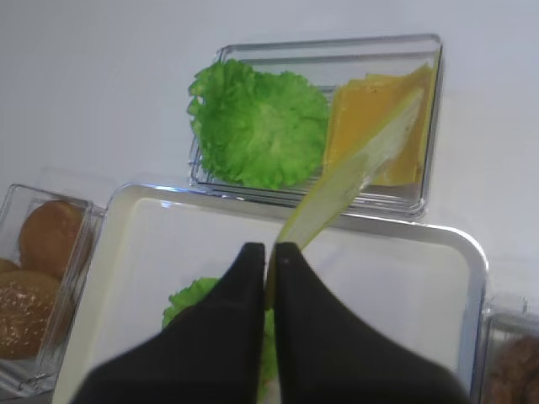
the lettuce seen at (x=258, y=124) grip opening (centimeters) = 12
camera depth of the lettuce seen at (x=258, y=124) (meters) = 0.38
